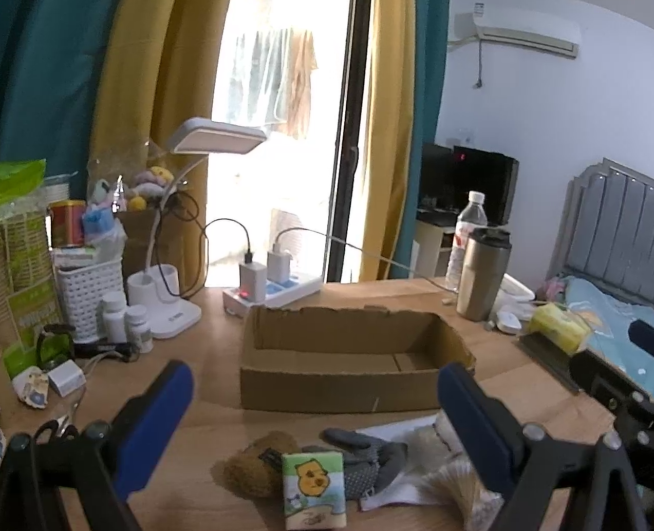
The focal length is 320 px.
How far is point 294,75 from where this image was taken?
5.095 feet

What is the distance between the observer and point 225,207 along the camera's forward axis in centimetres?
196.5

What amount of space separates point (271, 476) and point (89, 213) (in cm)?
38.2

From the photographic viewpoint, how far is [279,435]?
0.261 m

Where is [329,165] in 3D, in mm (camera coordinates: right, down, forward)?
(18, -591, 1793)

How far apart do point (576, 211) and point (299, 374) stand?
7.425 feet

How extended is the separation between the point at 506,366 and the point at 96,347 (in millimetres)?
592

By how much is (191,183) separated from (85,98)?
0.307 m

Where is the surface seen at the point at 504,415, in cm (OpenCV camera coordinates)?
(5.3, 4.3, 7.5)

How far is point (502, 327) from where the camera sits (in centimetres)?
50.7

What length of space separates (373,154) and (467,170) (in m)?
1.099

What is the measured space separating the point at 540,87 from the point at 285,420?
246.8cm

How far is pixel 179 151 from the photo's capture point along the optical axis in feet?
0.929

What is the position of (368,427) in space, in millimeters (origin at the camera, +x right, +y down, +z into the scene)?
(46, 174, 307)

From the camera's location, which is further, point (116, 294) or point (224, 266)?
point (224, 266)

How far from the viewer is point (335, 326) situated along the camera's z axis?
0.411 m

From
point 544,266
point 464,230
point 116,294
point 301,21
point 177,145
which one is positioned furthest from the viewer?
point 544,266

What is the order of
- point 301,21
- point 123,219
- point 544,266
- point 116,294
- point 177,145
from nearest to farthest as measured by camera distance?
point 177,145 < point 116,294 < point 123,219 < point 301,21 < point 544,266

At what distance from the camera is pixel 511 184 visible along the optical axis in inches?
67.85

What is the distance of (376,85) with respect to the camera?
1.005 metres

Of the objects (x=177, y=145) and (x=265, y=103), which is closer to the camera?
(x=177, y=145)

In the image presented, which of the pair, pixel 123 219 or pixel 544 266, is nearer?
pixel 123 219

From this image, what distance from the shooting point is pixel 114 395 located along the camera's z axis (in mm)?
280
